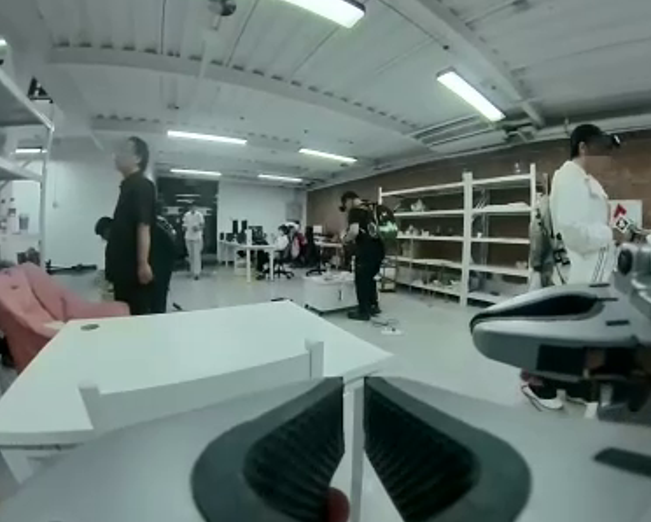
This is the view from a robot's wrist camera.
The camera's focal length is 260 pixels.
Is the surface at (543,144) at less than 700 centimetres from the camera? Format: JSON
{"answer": true}

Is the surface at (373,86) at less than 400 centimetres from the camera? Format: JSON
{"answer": true}

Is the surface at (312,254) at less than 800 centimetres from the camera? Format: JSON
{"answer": true}

